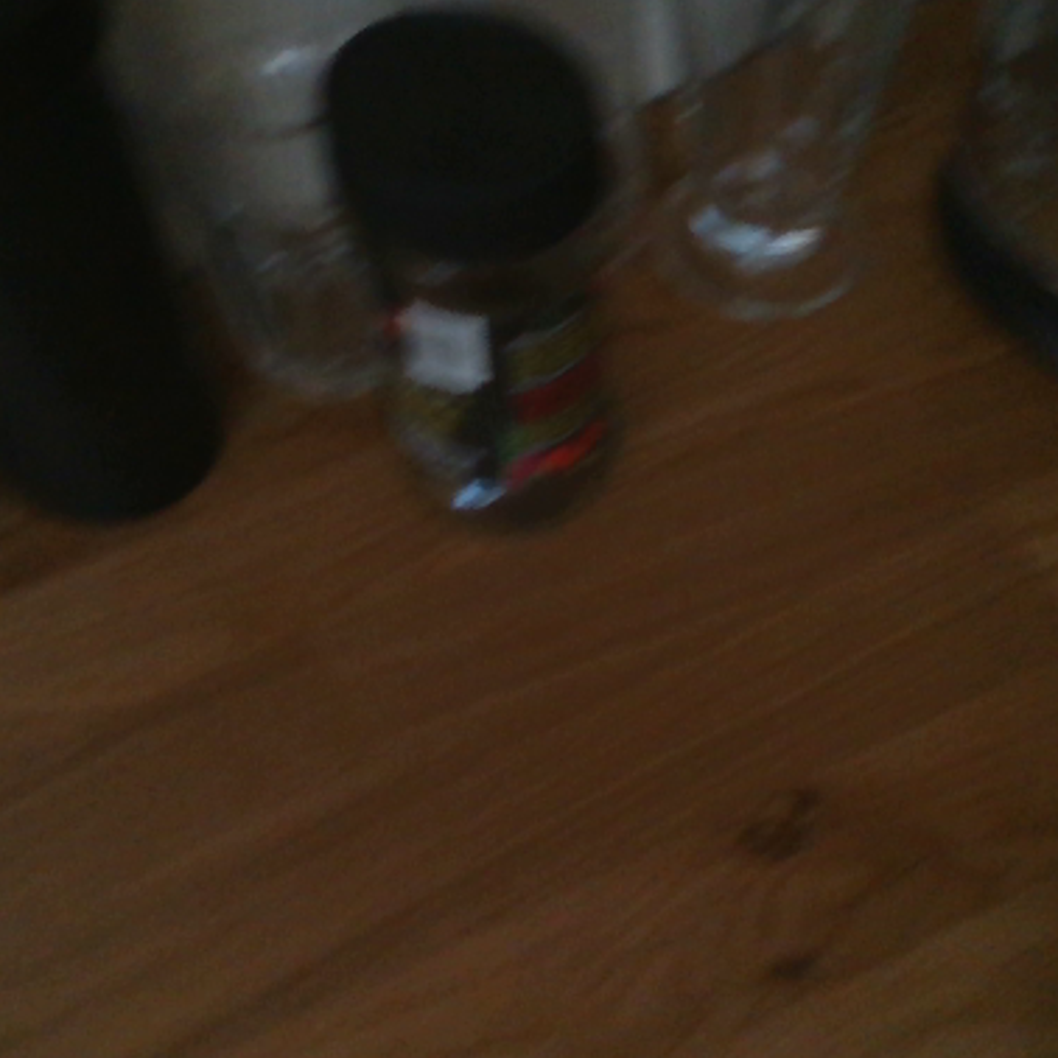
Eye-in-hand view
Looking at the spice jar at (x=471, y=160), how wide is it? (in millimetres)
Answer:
49
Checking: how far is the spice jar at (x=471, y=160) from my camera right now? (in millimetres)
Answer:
353
